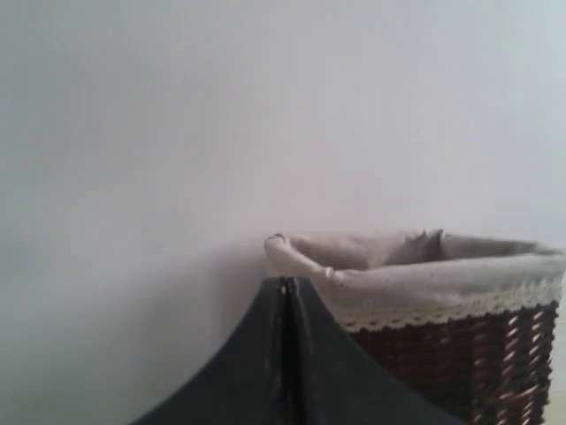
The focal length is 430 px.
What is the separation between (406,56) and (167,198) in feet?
1.393

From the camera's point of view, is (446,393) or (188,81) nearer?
(446,393)

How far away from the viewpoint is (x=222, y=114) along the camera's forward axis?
626 mm

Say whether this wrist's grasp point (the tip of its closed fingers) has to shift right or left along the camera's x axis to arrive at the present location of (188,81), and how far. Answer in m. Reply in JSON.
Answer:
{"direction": "left", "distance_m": 0.129}

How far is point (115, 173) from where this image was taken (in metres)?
0.609

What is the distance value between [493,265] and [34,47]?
587 millimetres

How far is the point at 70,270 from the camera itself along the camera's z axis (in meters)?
0.620

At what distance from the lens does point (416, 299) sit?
1.419 feet

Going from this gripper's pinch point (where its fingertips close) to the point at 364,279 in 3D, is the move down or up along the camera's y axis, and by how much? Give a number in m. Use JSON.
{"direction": "down", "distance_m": 0.052}

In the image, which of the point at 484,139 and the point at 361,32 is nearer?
the point at 361,32

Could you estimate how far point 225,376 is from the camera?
7.1cm

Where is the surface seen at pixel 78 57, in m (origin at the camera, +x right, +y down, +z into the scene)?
(-0.257, -0.170, 0.557)

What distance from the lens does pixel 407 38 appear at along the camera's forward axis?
67.4cm

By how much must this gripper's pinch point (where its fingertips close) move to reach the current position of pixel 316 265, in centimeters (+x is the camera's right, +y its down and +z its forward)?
(3.6, 4.7, 35.1)

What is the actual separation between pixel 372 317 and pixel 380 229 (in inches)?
11.32

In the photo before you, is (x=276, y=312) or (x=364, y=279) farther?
(x=364, y=279)

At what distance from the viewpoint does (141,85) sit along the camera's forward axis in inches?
23.12

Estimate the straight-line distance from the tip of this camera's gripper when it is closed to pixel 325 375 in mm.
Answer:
49

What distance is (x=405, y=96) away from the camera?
2.282 feet

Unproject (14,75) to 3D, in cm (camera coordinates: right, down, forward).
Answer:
(-32.8, -14.4, 54.1)

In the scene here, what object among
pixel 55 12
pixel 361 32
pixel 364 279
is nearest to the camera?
pixel 364 279

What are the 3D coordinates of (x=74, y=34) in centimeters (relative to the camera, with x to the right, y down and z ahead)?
(-25.8, -19.7, 55.0)

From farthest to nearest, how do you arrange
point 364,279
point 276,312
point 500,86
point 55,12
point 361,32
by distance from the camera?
point 500,86 → point 361,32 → point 55,12 → point 364,279 → point 276,312

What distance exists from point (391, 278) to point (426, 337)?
8.4 centimetres

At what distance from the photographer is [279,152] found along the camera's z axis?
65.7 cm

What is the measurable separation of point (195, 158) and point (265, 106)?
127mm

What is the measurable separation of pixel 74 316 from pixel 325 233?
0.387 metres
